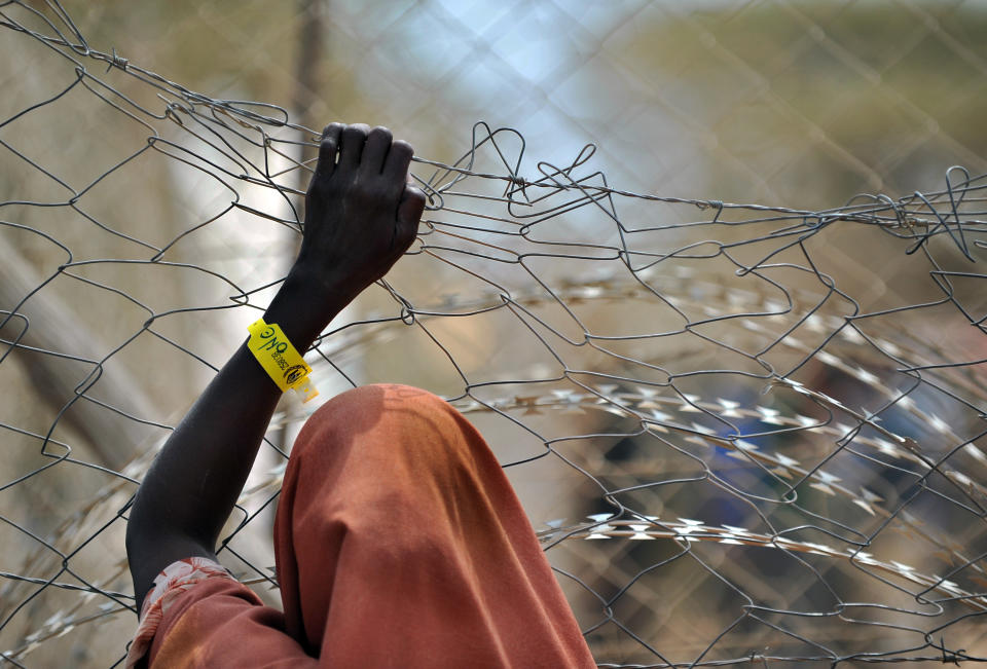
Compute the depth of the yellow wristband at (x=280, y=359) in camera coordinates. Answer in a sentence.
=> In camera coordinates, the yellow wristband at (x=280, y=359) has a depth of 72.3cm.
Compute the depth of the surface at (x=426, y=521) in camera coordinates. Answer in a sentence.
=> In camera coordinates, the surface at (x=426, y=521) has a depth of 62.2cm.
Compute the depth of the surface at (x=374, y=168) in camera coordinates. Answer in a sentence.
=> In camera coordinates, the surface at (x=374, y=168) has a depth of 71.1cm.
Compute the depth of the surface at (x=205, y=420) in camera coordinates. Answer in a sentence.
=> In camera coordinates, the surface at (x=205, y=420) has a depth of 72.3cm.
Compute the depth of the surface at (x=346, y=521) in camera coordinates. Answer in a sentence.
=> In camera coordinates, the surface at (x=346, y=521) has a depth of 60.6cm.
